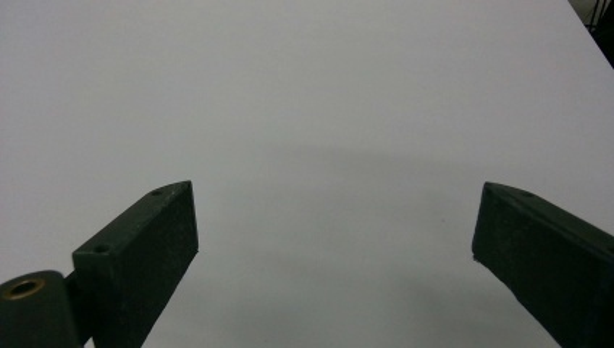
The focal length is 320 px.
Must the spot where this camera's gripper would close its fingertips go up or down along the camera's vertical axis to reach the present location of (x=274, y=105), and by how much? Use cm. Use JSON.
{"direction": "up", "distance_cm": 4.8}

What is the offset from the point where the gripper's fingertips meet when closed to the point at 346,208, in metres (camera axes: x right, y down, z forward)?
(0.009, 0.009, 0.027)

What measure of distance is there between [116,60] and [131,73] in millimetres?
26

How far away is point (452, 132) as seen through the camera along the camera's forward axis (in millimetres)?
166

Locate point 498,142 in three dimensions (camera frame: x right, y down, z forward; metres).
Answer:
(0.098, -0.016, 0.159)

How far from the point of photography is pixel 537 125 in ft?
0.544

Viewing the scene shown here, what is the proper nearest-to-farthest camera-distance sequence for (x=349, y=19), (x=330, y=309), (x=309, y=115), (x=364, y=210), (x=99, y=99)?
(x=330, y=309) < (x=364, y=210) < (x=309, y=115) < (x=99, y=99) < (x=349, y=19)

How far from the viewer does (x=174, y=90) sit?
0.205 metres

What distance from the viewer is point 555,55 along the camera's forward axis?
0.206 meters

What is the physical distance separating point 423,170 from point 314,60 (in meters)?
0.114

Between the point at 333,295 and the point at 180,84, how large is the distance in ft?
0.550

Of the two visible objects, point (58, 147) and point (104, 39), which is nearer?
point (58, 147)

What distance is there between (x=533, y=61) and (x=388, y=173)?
14.0 centimetres

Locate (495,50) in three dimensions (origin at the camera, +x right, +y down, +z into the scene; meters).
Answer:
(0.130, -0.084, 0.214)

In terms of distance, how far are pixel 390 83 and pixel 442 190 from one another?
0.084m

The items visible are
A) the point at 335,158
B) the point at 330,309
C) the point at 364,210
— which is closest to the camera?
the point at 330,309

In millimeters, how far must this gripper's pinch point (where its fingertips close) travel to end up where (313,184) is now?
37

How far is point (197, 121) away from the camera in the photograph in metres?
0.184

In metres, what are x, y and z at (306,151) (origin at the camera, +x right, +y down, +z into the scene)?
(0.000, -0.011, 0.163)

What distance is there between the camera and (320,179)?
0.496 feet

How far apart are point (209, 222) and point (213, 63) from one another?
0.437 ft

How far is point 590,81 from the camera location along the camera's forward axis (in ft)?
0.611

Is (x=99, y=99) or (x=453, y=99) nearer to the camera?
(x=453, y=99)

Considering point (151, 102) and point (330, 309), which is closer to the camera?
point (330, 309)

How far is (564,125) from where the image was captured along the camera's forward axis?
6.49 inches

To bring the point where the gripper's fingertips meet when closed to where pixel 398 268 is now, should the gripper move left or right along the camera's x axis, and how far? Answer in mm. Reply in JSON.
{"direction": "right", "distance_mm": 27}

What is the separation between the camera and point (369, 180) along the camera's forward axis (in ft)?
0.488
